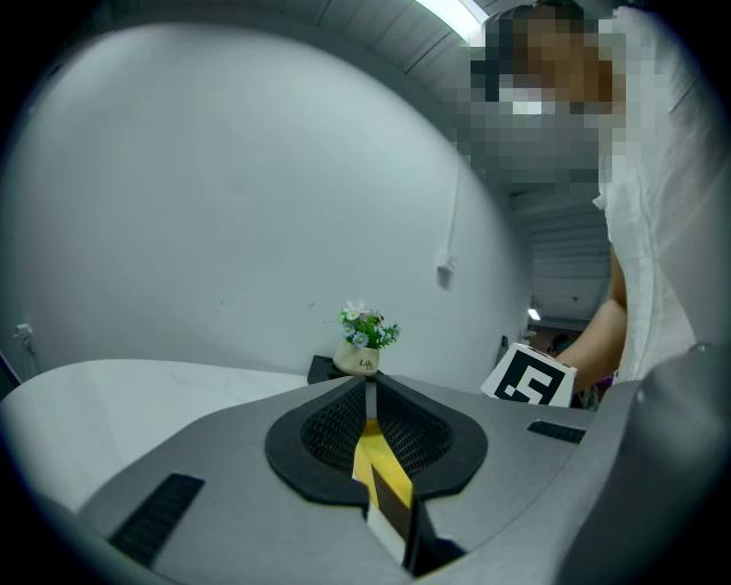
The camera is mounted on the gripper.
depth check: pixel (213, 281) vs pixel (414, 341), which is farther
pixel (414, 341)
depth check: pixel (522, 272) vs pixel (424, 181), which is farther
pixel (522, 272)
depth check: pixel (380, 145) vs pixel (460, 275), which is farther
pixel (460, 275)
